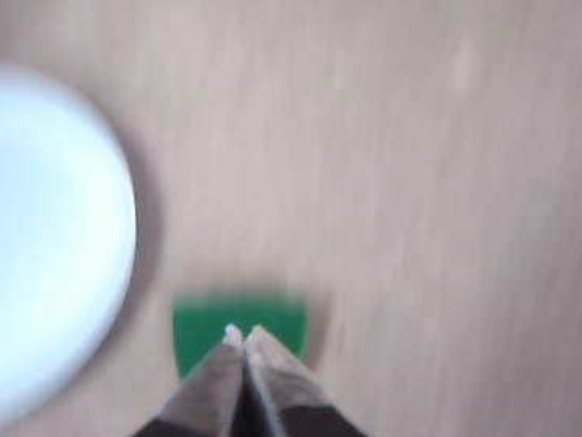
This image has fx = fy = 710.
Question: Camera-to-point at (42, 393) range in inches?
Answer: about 14.3 inches

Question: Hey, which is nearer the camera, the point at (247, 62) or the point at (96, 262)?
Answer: the point at (96, 262)

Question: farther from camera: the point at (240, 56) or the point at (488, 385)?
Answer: the point at (240, 56)

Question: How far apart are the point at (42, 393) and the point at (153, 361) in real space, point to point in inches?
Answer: about 2.3 inches

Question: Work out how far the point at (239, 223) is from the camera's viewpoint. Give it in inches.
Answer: about 16.1 inches

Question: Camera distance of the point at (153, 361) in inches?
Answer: about 14.8 inches

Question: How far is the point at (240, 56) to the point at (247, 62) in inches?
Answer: about 0.3 inches

